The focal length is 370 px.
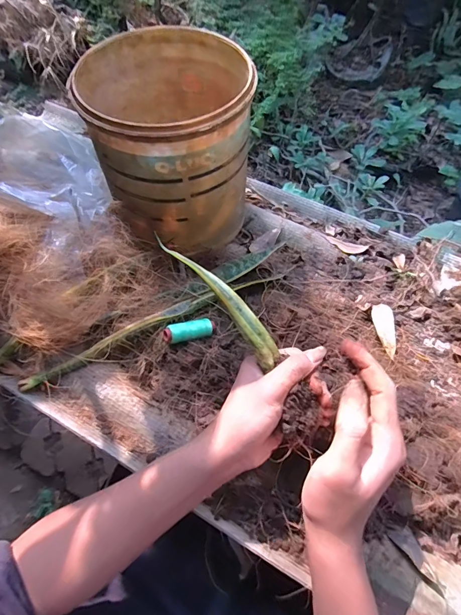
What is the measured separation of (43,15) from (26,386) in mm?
2423

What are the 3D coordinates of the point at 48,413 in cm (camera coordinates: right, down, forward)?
(-19.1, 11.2, 38.7)

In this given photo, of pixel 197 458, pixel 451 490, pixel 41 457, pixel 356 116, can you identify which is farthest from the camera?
pixel 356 116

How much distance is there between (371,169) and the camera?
169.5cm

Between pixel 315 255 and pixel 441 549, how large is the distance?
1.107 ft

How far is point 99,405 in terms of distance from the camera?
39.8 cm

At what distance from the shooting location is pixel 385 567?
32.1 cm

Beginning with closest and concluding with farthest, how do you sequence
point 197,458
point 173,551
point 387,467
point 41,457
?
point 387,467 < point 197,458 < point 173,551 < point 41,457

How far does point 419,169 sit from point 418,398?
6.060 ft

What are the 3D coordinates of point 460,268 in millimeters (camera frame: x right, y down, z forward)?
(301, -52, 481)

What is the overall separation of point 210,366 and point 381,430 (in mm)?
193

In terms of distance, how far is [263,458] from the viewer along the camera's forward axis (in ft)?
1.04

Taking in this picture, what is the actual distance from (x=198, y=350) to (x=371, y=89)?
2.28 m

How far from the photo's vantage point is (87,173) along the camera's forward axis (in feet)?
1.55

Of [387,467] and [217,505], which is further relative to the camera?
[217,505]

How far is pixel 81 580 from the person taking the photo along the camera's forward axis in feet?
0.97

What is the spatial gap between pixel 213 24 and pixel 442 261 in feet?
6.57

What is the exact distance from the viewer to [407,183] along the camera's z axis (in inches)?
72.23

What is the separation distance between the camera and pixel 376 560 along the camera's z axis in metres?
0.32

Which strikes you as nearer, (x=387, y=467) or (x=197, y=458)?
(x=387, y=467)

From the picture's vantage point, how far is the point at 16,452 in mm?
1025

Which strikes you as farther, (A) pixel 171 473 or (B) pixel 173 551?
(B) pixel 173 551

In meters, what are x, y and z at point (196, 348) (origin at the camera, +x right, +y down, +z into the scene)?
(-0.038, 0.045, 0.405)
